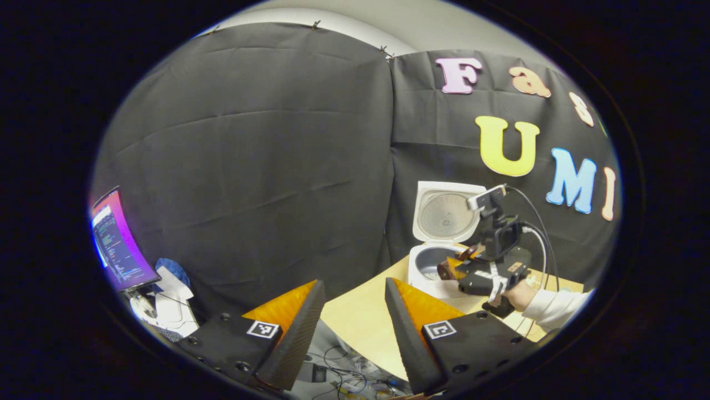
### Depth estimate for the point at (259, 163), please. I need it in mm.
about 633 mm

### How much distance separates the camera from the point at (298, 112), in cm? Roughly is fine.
about 69 cm

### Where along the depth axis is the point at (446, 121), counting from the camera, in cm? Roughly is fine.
about 88 cm

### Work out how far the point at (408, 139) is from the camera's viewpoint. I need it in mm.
about 1096 mm

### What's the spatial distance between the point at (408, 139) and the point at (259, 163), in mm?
about 933 mm

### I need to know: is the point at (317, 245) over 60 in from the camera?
no

